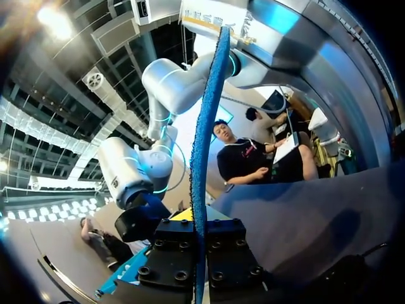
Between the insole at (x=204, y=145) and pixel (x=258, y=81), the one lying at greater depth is pixel (x=258, y=81).
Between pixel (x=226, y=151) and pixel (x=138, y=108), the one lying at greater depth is pixel (x=138, y=108).
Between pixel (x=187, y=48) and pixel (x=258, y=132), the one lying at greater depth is pixel (x=187, y=48).
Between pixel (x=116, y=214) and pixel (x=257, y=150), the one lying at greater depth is pixel (x=116, y=214).
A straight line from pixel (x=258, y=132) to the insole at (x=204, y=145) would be 194 cm long.
